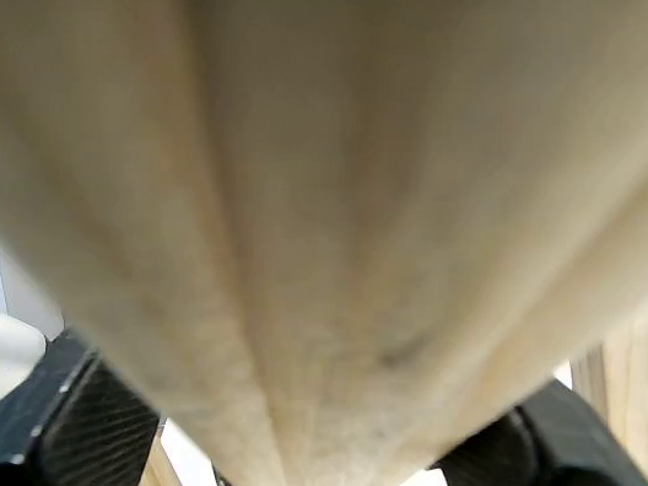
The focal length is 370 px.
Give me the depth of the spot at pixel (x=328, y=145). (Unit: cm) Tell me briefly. The spot at pixel (x=328, y=145) appears at a camera distance of 3.9 cm.
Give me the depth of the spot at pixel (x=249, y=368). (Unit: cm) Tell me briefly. The spot at pixel (x=249, y=368) appears at a camera distance of 5.3 cm.
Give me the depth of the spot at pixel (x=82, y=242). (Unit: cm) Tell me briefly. The spot at pixel (x=82, y=242) appears at a camera distance of 3.8 cm.
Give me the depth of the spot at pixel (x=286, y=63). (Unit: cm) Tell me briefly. The spot at pixel (x=286, y=63) appears at a camera distance of 3.3 cm.
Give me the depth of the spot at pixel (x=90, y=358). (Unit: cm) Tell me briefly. The spot at pixel (x=90, y=358) appears at a camera distance of 5.8 cm.
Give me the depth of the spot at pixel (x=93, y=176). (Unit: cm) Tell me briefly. The spot at pixel (x=93, y=176) appears at a camera distance of 3.5 cm.
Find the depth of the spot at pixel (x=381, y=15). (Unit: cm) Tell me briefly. The camera sees the spot at pixel (x=381, y=15) at a depth of 5.1 cm.
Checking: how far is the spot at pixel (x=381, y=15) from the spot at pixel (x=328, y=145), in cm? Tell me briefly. Between the spot at pixel (x=381, y=15) and the spot at pixel (x=328, y=145), the distance is 2.3 cm.
